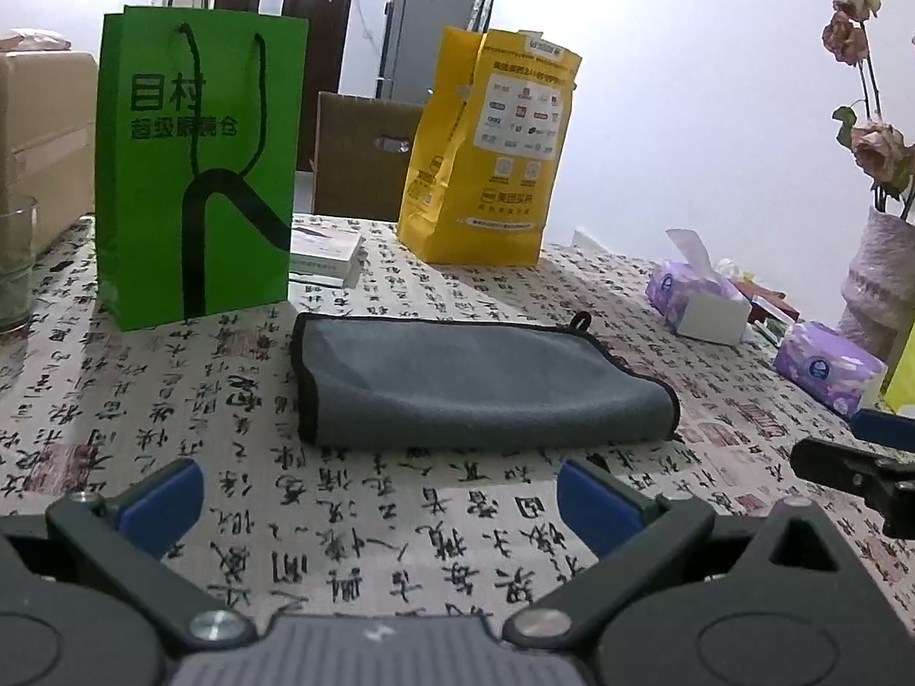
Tell me: the grey towel or the yellow paper bag seen at <498, 111>, which is nearer the camera? -> grey towel
The green paper bag seen at <200, 91> — depth? (Unit: m) No need to be exact. Leave out the unit. -> 0.40
I'd like to know the width of the yellow paper bag seen at <498, 111>. (Unit: m) No need to be exact. Leave out the unit. -> 0.19
